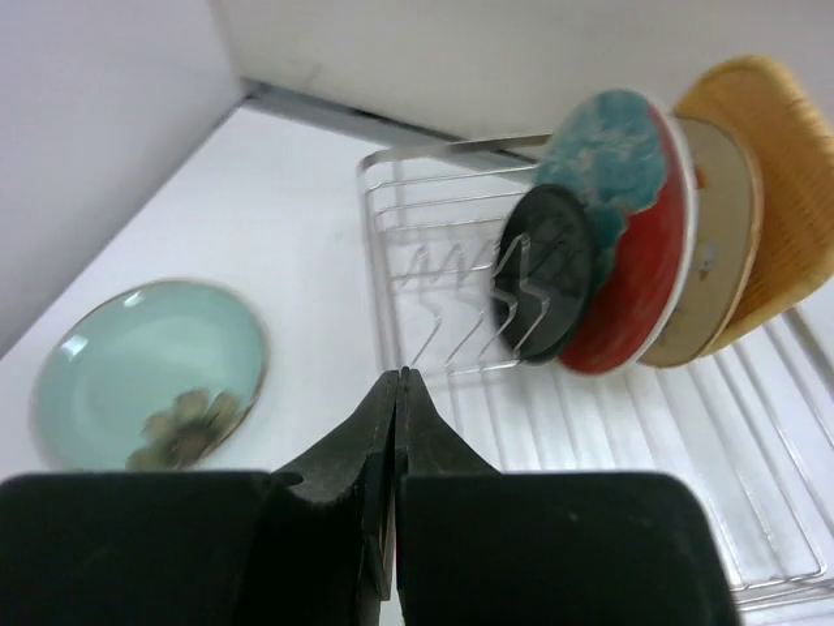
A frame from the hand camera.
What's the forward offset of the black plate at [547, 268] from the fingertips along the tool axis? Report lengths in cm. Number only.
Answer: 20.4
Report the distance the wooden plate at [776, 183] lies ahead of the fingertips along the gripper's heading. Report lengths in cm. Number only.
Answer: 20.0
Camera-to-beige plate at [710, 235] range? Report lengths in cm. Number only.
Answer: 35.1
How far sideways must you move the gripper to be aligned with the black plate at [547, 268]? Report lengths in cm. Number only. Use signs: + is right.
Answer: +10.6
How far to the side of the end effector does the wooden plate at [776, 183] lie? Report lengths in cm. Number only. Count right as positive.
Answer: +24.0
